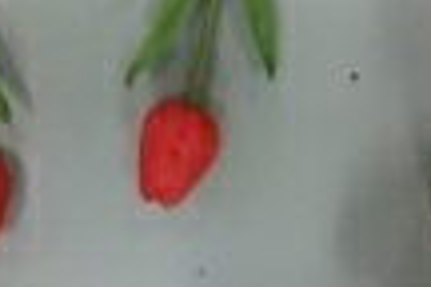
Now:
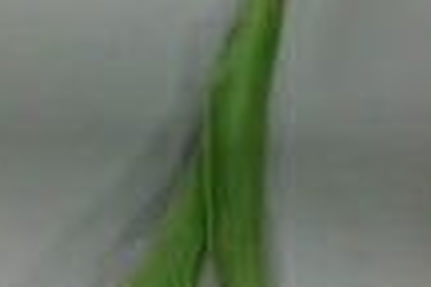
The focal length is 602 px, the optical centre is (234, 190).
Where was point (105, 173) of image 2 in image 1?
out of view
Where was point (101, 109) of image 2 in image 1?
out of view
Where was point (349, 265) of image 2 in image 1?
out of view
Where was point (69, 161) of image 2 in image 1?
out of view
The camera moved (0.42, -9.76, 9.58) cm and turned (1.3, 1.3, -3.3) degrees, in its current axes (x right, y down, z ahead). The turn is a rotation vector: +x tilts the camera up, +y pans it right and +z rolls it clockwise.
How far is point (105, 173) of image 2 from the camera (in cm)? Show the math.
Same point in image 1: out of view, so can't triangulate
Depth by eye ≈ 14.6 cm
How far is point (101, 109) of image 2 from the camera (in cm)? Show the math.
Same point in image 1: out of view, so can't triangulate
Depth by eye ≈ 14.1 cm
